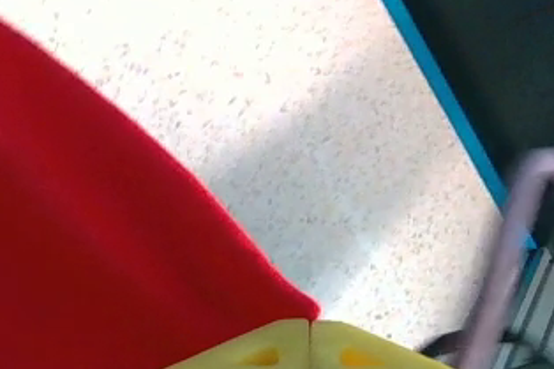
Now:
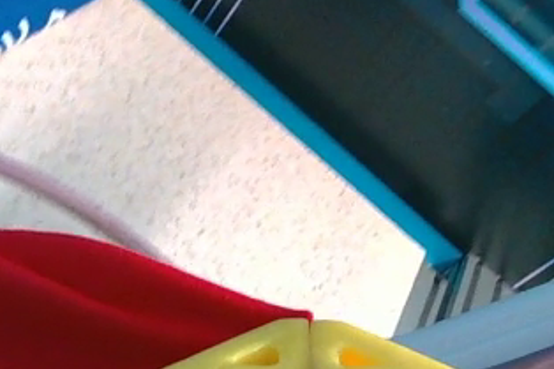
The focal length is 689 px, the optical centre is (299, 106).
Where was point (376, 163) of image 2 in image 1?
[485, 126]
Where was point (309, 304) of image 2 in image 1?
[408, 251]
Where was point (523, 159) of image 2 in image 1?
out of view
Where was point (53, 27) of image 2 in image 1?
out of view
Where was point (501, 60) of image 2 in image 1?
out of view
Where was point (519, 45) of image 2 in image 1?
out of view
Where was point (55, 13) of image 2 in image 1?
out of view
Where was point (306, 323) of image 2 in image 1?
on the gripper
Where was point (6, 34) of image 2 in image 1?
out of view
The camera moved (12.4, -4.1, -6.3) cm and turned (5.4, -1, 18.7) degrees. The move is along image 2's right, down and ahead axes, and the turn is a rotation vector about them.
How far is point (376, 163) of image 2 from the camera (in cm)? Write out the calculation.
Match in image 1: (485, 126)
Lens distortion: small
Corrected for the turn = (485, 126) rotated by (-5.4, 1, -18.7) degrees = (505, 127)
Parallax in x = 505 - 376 = 129 px
Pixels from centre = 505 - 299 = 206 px
Depth = (focal length * move right - pixels from centre * move ahead) / parallax = (689 * 12.4 - 206 * (-6.3)) / 129 = (8543.6 - (-1297.8)) / 129 = 9841.4 / 129 = 76.3 cm
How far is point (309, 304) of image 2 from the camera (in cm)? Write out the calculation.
Match in image 1: (408, 251)
Lens distortion: small
Corrected for the turn = (408, 251) rotated by (-5.4, 1, -18.7) degrees = (475, 274)
Parallax in x = 475 - 309 = 166 px
Pixels from centre = 475 - 299 = 176 px
Depth = (focal length * move right - pixels from centre * move ahead) / parallax = (689 * 12.4 - 176 * (-6.3)) / 166 = (8543.6 - (-1108.8)) / 166 = 9652.4 / 166 = 58.1 cm
